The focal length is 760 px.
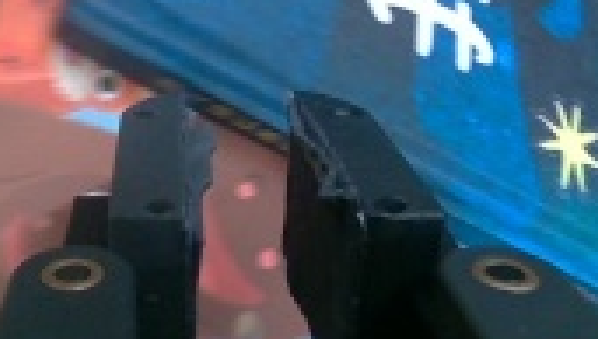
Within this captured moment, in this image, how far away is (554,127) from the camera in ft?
0.53

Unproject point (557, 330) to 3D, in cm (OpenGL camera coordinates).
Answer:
(2.1, -1.4, -6.9)

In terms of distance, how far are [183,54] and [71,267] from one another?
6.1 cm

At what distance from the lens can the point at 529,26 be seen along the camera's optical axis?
0.17 m

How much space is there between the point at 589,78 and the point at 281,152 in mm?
78

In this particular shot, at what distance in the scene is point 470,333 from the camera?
69 mm

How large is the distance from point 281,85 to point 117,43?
0.03m

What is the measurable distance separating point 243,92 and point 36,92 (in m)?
0.04

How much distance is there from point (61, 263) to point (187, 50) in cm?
6.2

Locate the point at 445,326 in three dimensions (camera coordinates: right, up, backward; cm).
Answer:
(1.3, -1.5, -7.4)

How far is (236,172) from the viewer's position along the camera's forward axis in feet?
0.41

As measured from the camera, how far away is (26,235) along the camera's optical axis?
10.7 centimetres

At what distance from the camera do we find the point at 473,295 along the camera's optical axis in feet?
0.24

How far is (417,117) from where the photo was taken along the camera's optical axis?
14.4 cm

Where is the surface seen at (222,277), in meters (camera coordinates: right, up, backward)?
(-0.013, -0.017, -0.123)

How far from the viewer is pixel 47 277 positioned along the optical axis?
6.8 cm

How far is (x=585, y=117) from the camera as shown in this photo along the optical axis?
0.17m

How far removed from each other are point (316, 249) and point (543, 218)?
78mm
